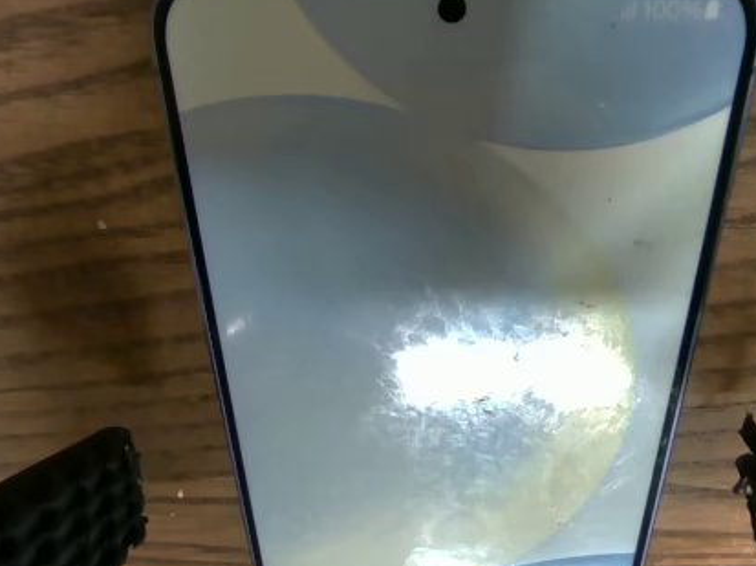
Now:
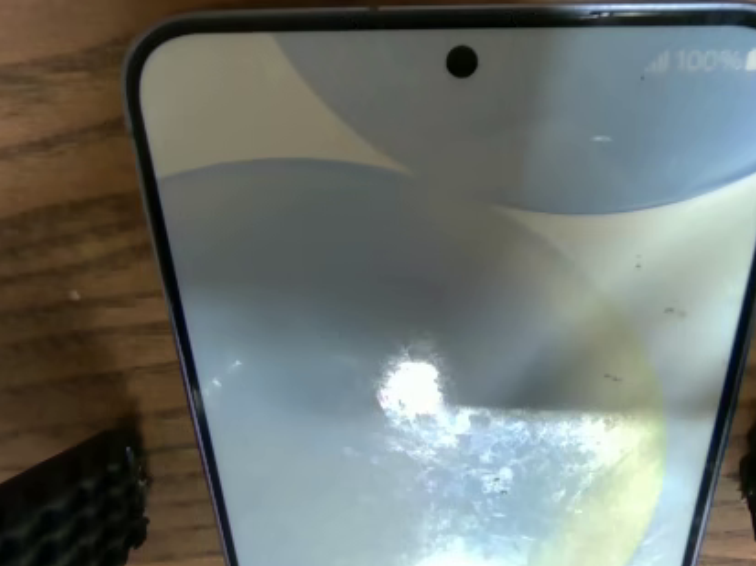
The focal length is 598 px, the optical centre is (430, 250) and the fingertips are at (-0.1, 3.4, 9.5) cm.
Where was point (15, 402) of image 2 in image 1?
[45, 325]
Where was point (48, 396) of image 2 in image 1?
[75, 321]
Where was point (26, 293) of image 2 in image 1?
[58, 223]
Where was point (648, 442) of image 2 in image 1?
[619, 366]
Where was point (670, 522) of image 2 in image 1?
[640, 445]
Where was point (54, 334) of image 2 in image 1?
[82, 261]
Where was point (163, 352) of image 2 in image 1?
[181, 280]
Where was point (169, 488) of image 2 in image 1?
[181, 410]
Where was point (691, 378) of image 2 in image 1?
[658, 305]
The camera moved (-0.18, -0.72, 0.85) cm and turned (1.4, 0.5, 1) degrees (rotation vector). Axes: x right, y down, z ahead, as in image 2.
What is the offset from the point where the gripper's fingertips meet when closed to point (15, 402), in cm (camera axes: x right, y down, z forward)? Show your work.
Same point in image 1: (45, 325)
Lens distortion: small
Without the rotation = (45, 325) rotated by (-1.4, -0.5, -1) degrees = (38, 347)
Shift in y = 347 - 402 = -55 px
Pixels from centre = 347 - 250 = 97 px
Depth = (focal length * move down - pixels from centre * move ahead) / shift = (598 * (-0.72) - 97 * 0.85) / (-55) = (-430.56 - 82.45) / (-55) = -513.01 / (-55) = 9.3 cm
Right of the camera = (x - centre x) * depth / focal length = (15 - 430) * 9.3 / 598 = -6.5 cm
Down from the camera = (y - centre y) * depth / focal length = (402 - 250) * 9.3 / 598 = 2.4 cm
From the fingertips = (right, down, depth) - fingertips = (-6.5, 2.4, 9.3) - (-0.1, 3.4, 9.5) = (-6.4, -1.0, -0.2) cm
If I closed now, would that point be between the fingertips? no
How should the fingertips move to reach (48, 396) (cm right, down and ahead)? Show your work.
Same point in image 1: (75, 321)
Lens distortion: small
Without the rotation = (75, 321) rotated by (-1.4, -0.5, -1) degrees = (68, 343)
Shift in y = 343 - 396 = -53 px
Pixels from centre = 343 - 250 = 93 px
Depth = (focal length * move down - pixels from centre * move ahead) / shift = (598 * (-0.72) - 93 * 0.85) / (-53) = (-430.56 - 79.05) / (-53) = -509.61 / (-53) = 9.6 cm
Right of the camera = (x - centre x) * depth / focal length = (48 - 430) * 9.6 / 598 = -6.1 cm
Down from the camera = (y - centre y) * depth / focal length = (396 - 250) * 9.6 / 598 = 2.3 cm
From the fingertips = (right, down, depth) - fingertips = (-6.1, 2.3, 9.6) - (-0.1, 3.4, 9.5) = (-6.0, -1.1, 0.1) cm
If I closed now, would that point be between the fingertips? no
